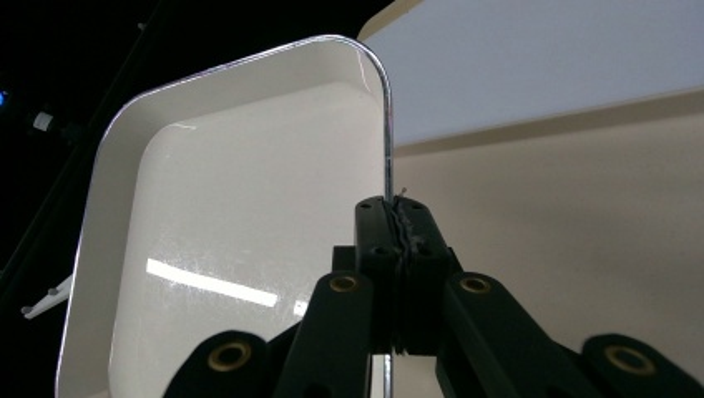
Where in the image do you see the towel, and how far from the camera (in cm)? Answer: not in this picture
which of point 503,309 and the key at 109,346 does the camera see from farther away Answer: key not visible
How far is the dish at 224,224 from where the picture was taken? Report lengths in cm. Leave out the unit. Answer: 19.7
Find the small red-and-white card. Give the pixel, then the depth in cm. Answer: not visible
